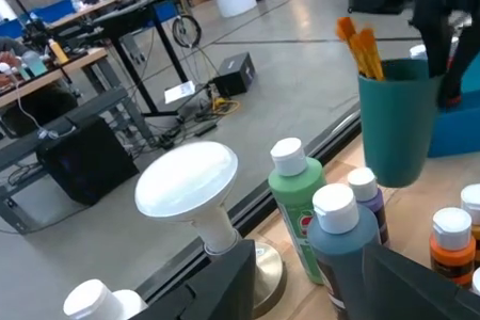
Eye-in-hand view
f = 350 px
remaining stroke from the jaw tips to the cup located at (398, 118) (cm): 23.8
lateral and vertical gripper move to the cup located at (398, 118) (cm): 10.4 right, 1.2 up
